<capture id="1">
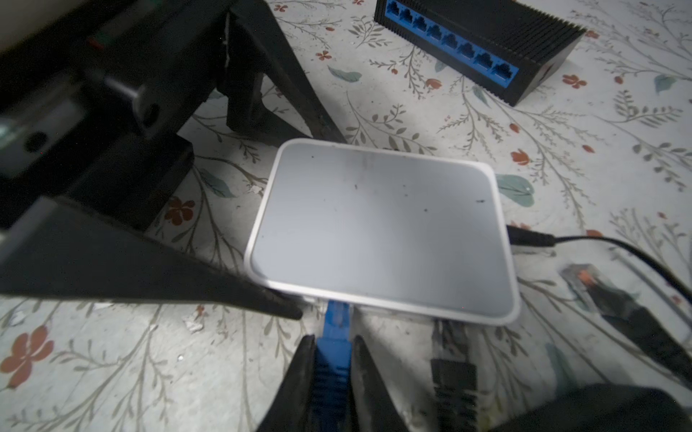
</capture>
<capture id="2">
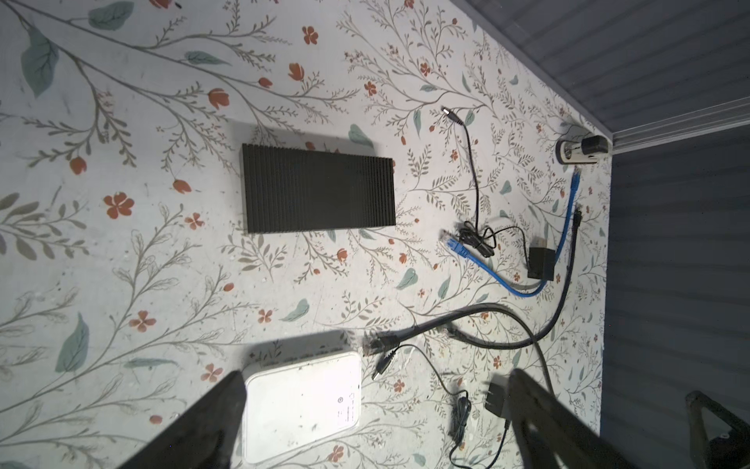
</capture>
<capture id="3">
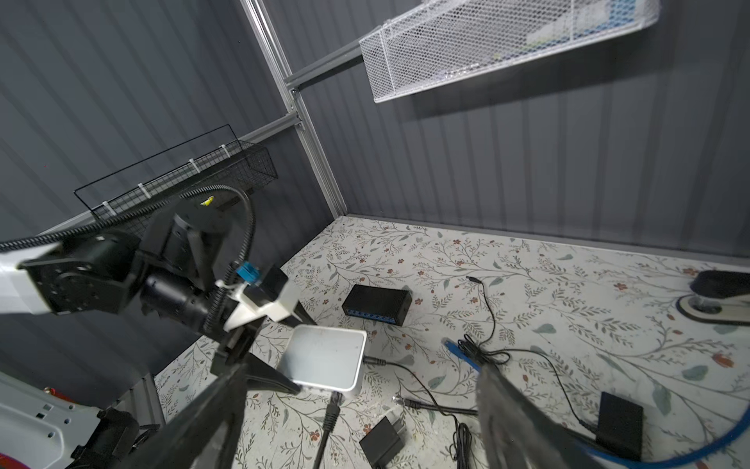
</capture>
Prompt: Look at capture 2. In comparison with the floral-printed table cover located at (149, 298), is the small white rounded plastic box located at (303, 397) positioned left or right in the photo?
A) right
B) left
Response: A)

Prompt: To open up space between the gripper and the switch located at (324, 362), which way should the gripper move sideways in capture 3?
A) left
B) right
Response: B)

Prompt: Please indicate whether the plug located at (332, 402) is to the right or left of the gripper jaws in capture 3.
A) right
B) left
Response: B)

